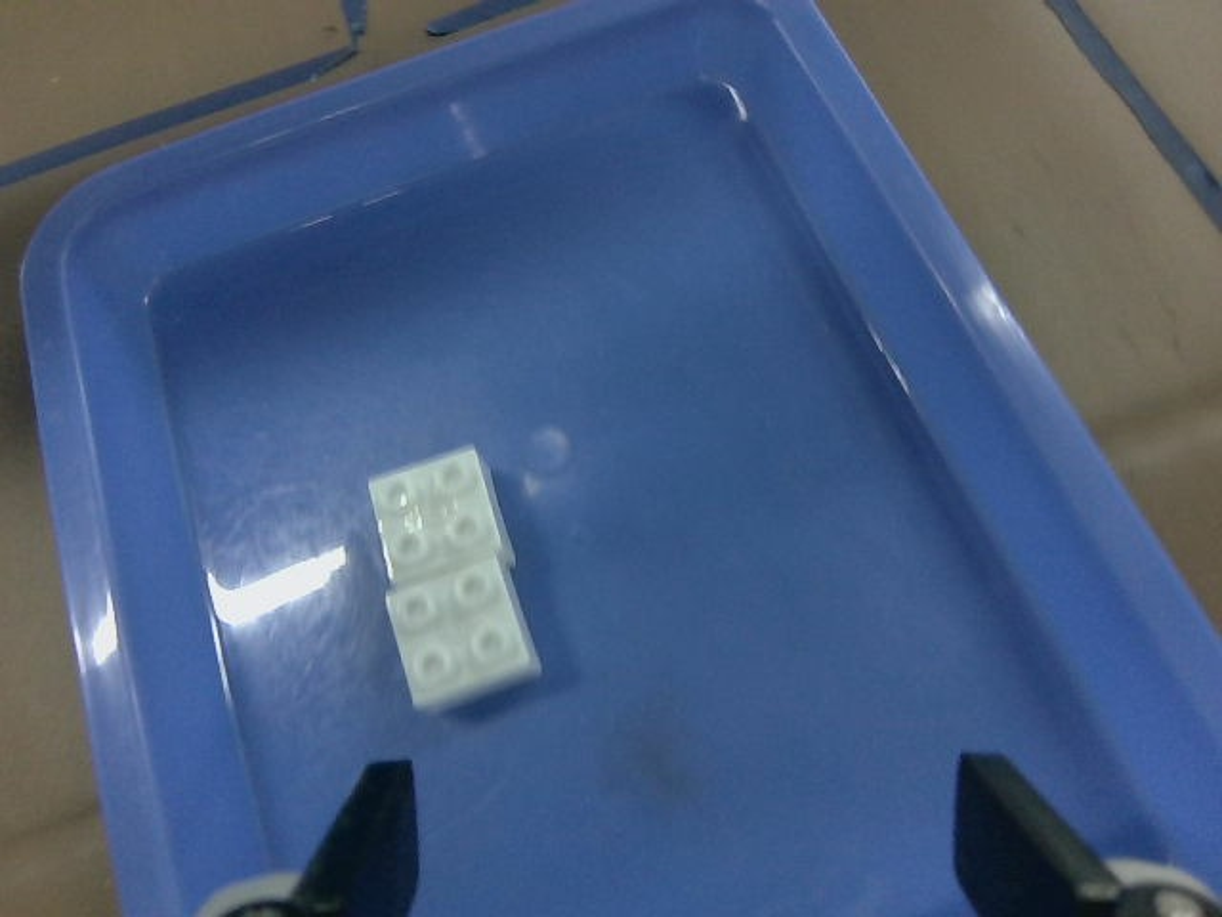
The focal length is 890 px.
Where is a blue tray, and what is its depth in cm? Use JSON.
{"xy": [631, 249], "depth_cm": 29.5}
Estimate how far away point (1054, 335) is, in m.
0.273
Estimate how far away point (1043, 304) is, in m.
0.277
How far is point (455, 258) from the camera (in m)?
0.300
